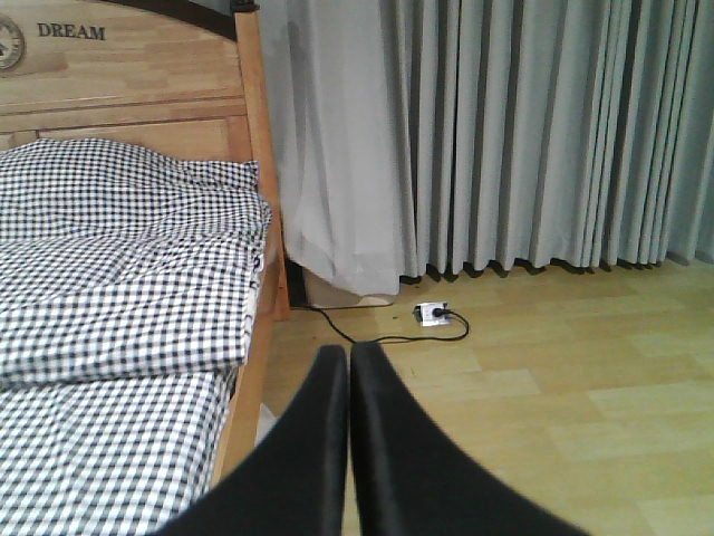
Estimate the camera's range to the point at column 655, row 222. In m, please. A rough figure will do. 2.08 m
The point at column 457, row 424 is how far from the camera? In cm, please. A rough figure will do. 144 cm
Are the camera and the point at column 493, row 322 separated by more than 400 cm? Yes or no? no
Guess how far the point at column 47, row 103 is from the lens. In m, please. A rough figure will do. 1.63 m
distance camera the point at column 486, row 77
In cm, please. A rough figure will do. 189 cm
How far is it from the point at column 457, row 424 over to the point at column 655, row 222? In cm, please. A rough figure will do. 121 cm
